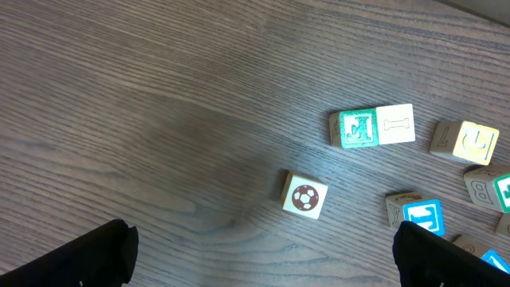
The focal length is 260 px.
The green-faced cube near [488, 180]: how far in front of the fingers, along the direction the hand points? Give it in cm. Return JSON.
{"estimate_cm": 10.8}
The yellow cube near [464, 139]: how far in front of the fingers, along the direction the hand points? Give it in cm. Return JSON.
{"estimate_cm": 11.8}
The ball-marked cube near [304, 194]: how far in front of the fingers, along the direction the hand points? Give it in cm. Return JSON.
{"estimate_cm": 10.1}
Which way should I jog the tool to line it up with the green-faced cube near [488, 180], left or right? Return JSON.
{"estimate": "right"}
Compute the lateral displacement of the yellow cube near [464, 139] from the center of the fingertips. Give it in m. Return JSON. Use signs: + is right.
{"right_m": 0.171}
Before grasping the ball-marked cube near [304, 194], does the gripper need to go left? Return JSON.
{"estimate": false}
